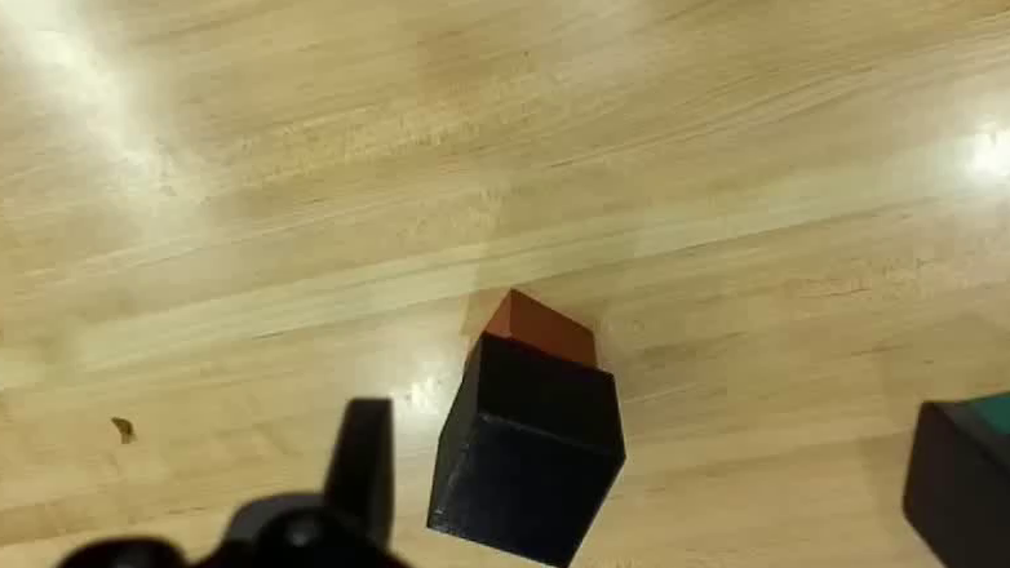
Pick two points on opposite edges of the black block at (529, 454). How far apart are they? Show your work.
Actual size ≈ 9.0 cm
Edge pixels: (498, 549), (562, 359)
Apparent size = √((562 - 498)² + (549 - 359)²) = 200 px
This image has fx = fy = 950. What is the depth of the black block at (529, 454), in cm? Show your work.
Depth = focal length × actual size / apparent size = 950 × 9.0 / 200 = 42.8 cm
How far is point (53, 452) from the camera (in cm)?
55.7
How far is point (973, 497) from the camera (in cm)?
14.0
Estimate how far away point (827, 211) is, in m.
0.46
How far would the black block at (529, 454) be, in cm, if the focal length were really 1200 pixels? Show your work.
Depth = focal length × actual size / apparent size = 1200 × 9.0 / 200 = 54.0 cm
